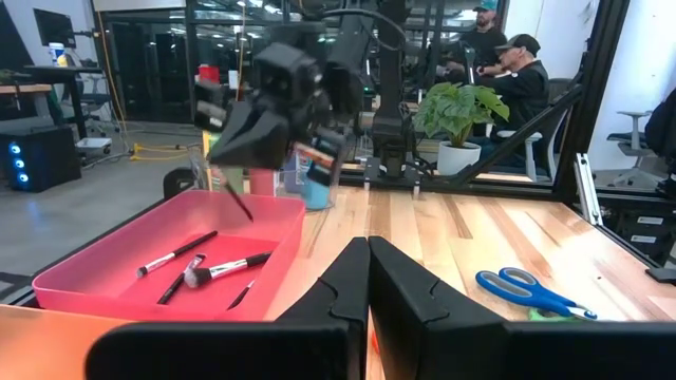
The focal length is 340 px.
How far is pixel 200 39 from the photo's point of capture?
4415mm

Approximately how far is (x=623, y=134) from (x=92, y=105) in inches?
229.43

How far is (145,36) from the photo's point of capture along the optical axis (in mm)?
4428

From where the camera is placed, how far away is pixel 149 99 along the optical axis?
467.2cm

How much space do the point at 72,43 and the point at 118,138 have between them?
1.368 metres

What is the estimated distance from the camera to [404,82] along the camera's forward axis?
67.8 centimetres

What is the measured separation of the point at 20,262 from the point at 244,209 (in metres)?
2.480

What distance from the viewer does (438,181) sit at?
0.786 meters

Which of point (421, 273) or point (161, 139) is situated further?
point (161, 139)

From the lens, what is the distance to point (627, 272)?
471mm

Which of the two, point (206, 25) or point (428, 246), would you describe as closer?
point (428, 246)

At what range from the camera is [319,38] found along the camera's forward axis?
0.423 meters

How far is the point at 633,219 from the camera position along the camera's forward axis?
0.721m

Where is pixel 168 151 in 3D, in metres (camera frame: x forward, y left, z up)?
(4.401, 2.220, 0.549)

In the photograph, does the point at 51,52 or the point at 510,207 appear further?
the point at 51,52

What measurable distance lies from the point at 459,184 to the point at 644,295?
0.396m

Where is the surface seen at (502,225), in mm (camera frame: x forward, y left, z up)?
(614, -291, -57)

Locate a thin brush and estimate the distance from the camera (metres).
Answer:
(238,198), 0.515 metres
